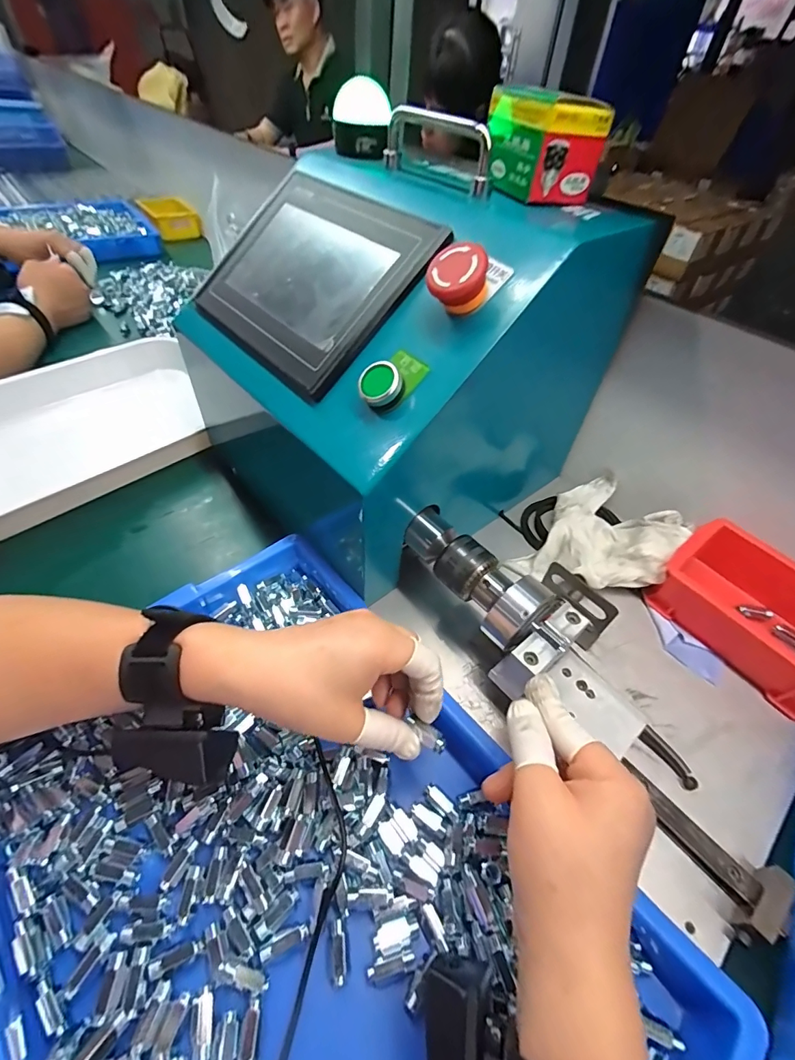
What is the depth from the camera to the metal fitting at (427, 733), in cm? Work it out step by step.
Opposite edges: (406, 719), (444, 747)
Actual size across the line of sight ≈ 3.0 cm
Apparent size = √((444 − 406)² + (747 − 719)²) = 47 px
Focal length ≈ 430 px
Depth = focal length × actual size / apparent size = 430 × 3.0 / 47 = 27.4 cm
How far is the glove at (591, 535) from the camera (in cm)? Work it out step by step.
Opposite edges: (508, 560), (669, 560)
Actual size across the line of sight ≈ 15.6 cm
Apparent size = 669 − 508 = 161 px
Depth = focal length × actual size / apparent size = 430 × 15.6 / 161 = 41.7 cm
